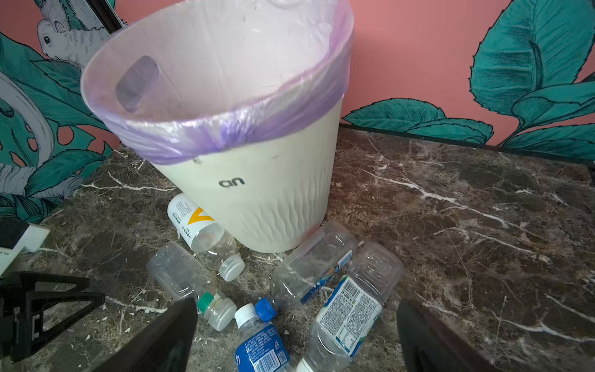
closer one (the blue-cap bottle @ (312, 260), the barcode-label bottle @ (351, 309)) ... The barcode-label bottle
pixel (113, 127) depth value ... 152 mm
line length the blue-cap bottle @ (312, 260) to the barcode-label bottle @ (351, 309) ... 80 mm
